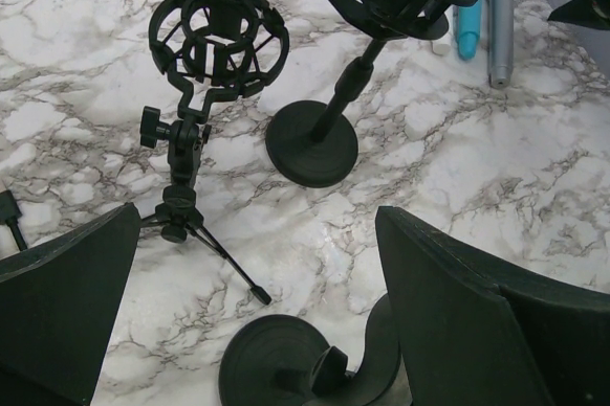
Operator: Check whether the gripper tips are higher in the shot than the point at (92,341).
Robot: yes
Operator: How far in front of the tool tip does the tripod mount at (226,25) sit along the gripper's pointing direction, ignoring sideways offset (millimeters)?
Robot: 188
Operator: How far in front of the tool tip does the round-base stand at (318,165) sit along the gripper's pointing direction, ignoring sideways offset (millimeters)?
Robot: 215
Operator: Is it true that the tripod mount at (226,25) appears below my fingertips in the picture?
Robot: no
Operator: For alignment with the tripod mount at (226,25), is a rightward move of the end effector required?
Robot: no
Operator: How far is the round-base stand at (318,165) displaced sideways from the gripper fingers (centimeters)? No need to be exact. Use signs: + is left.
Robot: -5
